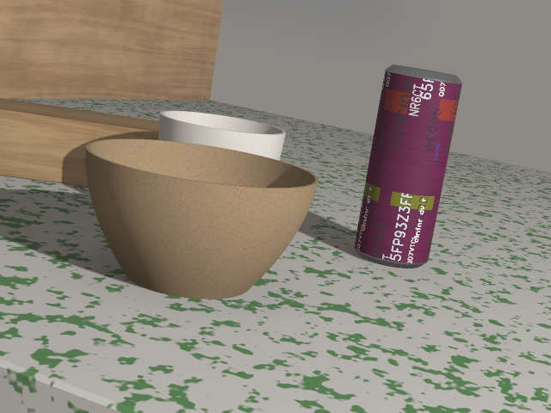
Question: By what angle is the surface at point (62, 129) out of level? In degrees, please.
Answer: 90

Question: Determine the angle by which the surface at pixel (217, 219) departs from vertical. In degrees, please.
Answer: 14

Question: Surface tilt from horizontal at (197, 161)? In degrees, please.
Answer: 80

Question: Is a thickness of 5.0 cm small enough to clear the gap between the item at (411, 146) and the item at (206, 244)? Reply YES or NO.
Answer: YES

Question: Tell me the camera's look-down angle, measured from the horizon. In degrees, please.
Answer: 11

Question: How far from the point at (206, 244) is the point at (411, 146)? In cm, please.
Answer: 19.4

